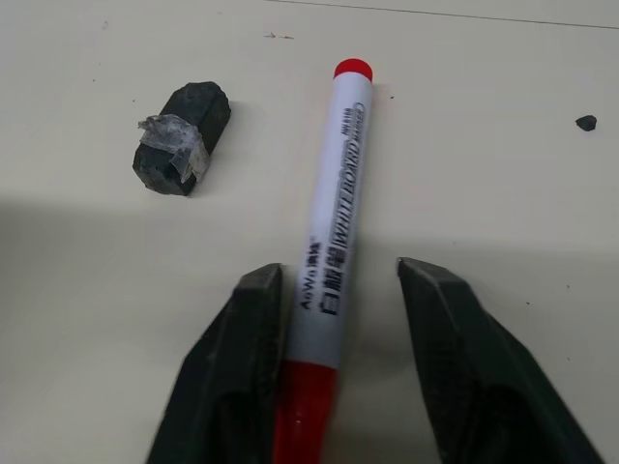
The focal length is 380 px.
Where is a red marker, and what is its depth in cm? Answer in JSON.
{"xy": [312, 357], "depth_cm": 9.0}
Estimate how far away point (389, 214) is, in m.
0.117
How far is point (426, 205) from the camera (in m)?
0.118
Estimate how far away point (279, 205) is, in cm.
12.0
